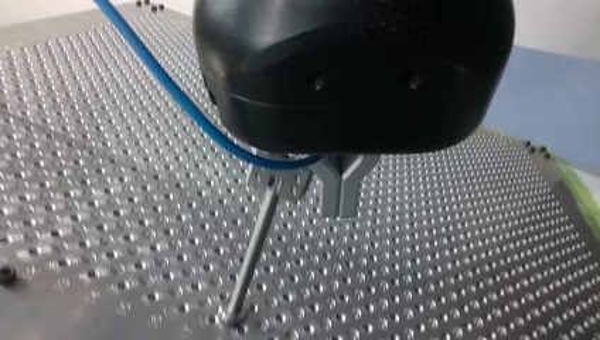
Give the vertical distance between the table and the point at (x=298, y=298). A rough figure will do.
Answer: 0 inches
